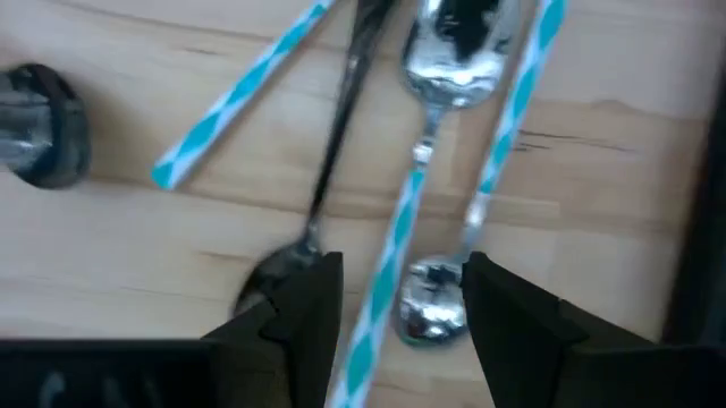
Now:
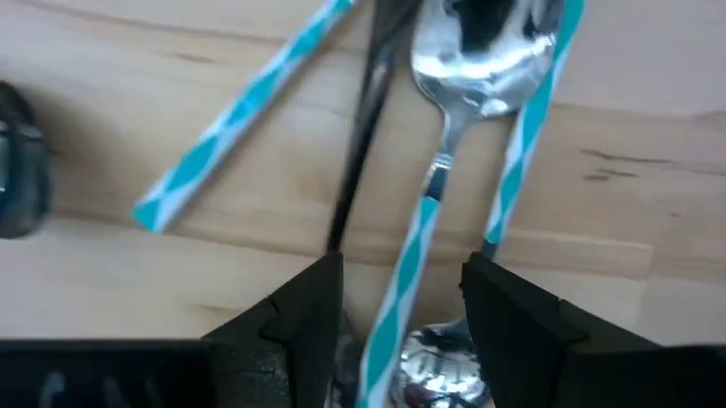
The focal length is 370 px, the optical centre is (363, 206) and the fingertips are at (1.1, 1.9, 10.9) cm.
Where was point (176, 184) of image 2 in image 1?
[185, 150]
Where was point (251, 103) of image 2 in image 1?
[246, 87]
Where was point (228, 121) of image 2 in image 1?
[227, 101]
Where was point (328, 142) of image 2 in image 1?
[310, 120]
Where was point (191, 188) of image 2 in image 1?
[197, 154]
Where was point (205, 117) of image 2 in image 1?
[210, 98]
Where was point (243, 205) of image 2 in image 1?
[241, 169]
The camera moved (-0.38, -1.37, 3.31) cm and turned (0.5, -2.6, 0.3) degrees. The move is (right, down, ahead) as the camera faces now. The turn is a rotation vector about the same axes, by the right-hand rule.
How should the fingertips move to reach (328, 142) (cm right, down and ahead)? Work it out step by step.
Same point in image 1: (310, 120)
Lens distortion: small
Corrected for the turn = (310, 120) rotated by (-0.5, 2.6, -0.3) degrees = (327, 124)
Disparity in y = 124 - 142 = -18 px
Pixels from centre = 124 - 206 = -82 px
Depth = (focal length × move down - pixels from centre × move ahead) / disparity = (370 × (-1.37) - (-82) × 3.31) / (-18) = (-506.9 - (-271.42)) / (-18) = -235.48 / (-18) = 13.1 cm
Right of the camera = (x - centre x) × depth / focal length = (328 - 363) × 13.1 / 370 = -1.2 cm
Down from the camera = (y - centre y) × depth / focal length = (142 - 206) × 13.1 / 370 = -2.3 cm
From the fingertips = (right, down, depth) - fingertips = (-1.2, -2.3, 13.1) - (1.1, 1.9, 10.9) = (-2.3, -4.2, 2.2) cm
Between the fingers? no
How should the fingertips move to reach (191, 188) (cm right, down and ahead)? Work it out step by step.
Same point in image 1: (197, 154)
Lens distortion: small
Corrected for the turn = (197, 154) rotated by (-0.5, 2.6, -0.3) degrees = (217, 159)
Disparity in y = 159 - 188 = -29 px
Pixels from centre = 159 - 206 = -47 px
Depth = (focal length × move down - pixels from centre × move ahead) / disparity = (370 × (-1.37) - (-47) × 3.31) / (-29) = (-506.9 - (-155.57)) / (-29) = -351.33 / (-29) = 12.1 cm
Right of the camera = (x - centre x) × depth / focal length = (191 - 363) × 12.1 / 370 = -5.6 cm
Down from the camera = (y - centre y) × depth / focal length = (188 - 206) × 12.1 / 370 = -0.6 cm
From the fingertips = (right, down, depth) - fingertips = (-5.6, -0.6, 12.1) - (1.1, 1.9, 10.9) = (-6.7, -2.5, 1.2) cm
Between the fingers? no
